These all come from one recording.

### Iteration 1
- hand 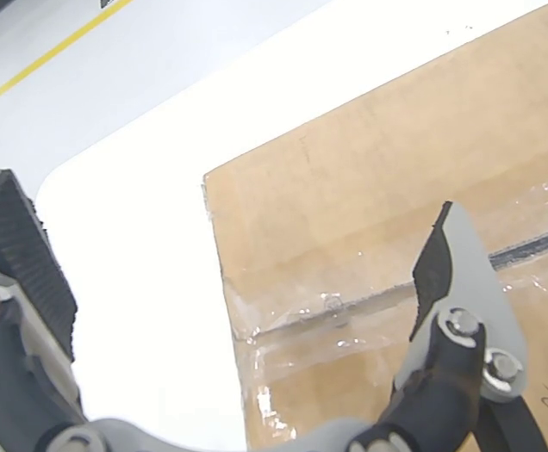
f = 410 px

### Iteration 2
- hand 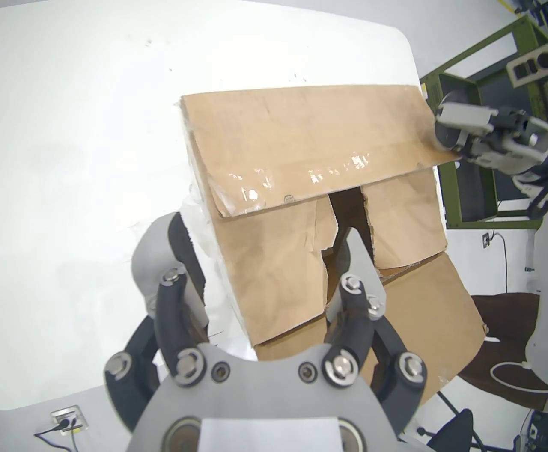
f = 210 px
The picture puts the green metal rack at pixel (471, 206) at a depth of 86 centimetres.
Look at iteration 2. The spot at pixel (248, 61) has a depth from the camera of 36 centimetres.
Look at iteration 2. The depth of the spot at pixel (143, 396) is 6 centimetres.
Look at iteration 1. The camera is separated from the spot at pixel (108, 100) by 167 centimetres.
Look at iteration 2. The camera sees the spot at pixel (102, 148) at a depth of 28 centimetres.
